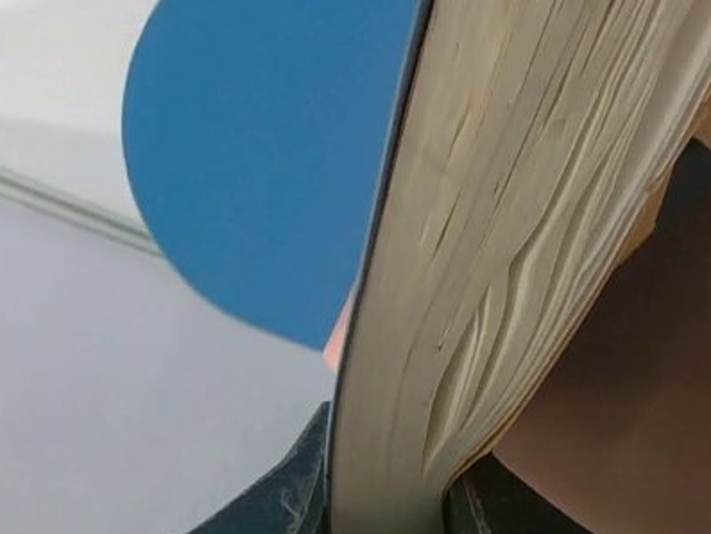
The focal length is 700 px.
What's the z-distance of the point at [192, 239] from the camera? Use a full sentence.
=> The range from the camera to the point at [192, 239] is 13.1in.
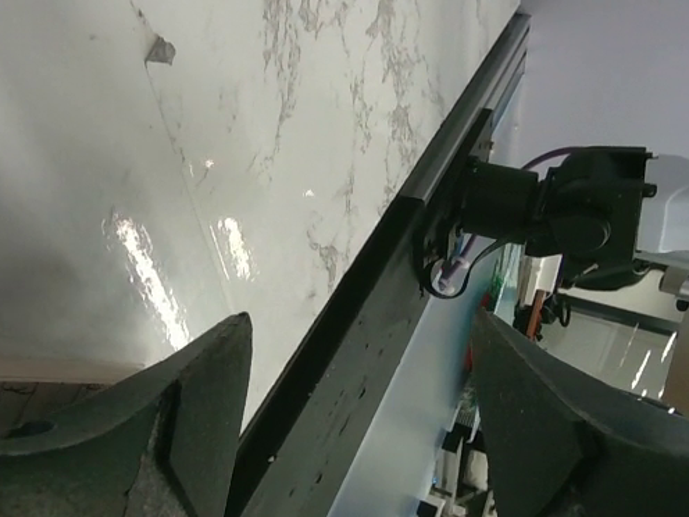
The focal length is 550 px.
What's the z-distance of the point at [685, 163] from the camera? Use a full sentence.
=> The range from the camera to the point at [685, 163] is 14.9in.
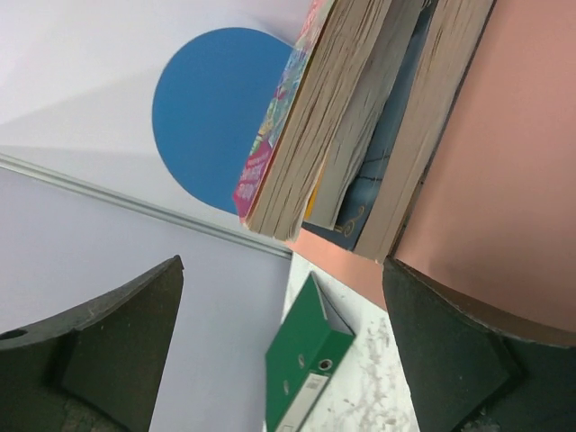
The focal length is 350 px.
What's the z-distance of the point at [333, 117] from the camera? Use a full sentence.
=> The range from the camera to the point at [333, 117] is 7.0in.
